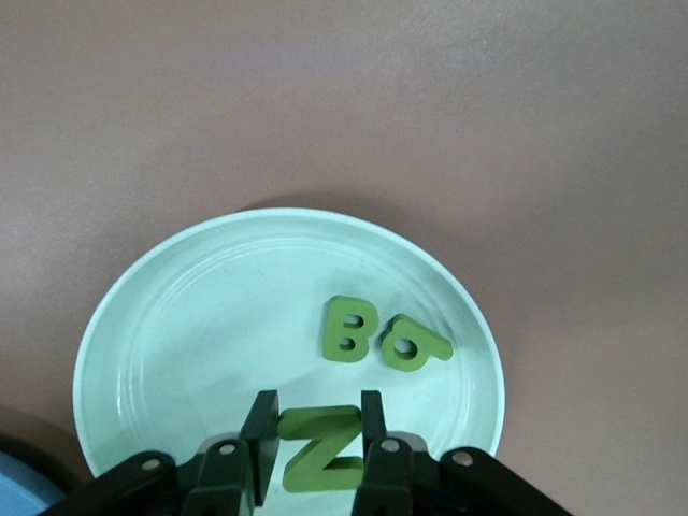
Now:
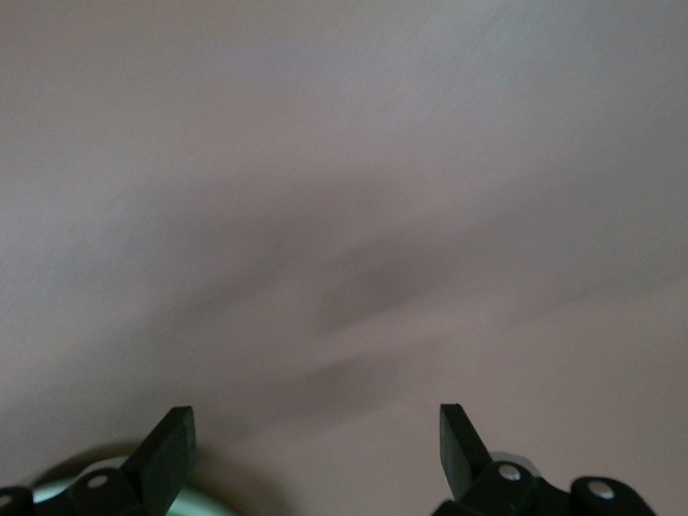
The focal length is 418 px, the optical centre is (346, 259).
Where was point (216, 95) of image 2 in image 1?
out of view
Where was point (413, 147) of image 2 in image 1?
out of view
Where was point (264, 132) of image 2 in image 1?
out of view
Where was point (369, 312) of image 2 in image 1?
[571, 40]
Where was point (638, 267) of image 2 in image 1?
out of view
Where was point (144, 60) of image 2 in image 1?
out of view
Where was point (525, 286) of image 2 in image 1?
out of view
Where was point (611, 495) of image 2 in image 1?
on the gripper
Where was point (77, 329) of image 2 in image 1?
[227, 70]
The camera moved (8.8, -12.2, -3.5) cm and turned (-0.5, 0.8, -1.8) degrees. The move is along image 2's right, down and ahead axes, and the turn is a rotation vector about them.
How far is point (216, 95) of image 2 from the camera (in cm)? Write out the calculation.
Same point in image 1: out of view, so can't triangulate
Estimated depth ≈ 18.7 cm
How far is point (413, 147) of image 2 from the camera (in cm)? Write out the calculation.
Same point in image 1: out of view, so can't triangulate
Estimated depth ≈ 19.6 cm
